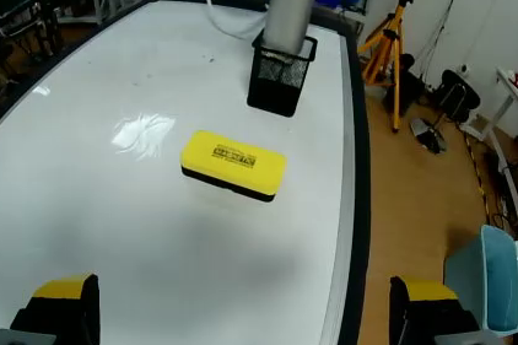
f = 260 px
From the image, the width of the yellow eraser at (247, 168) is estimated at 5 cm.
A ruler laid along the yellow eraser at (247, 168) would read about 11 cm.
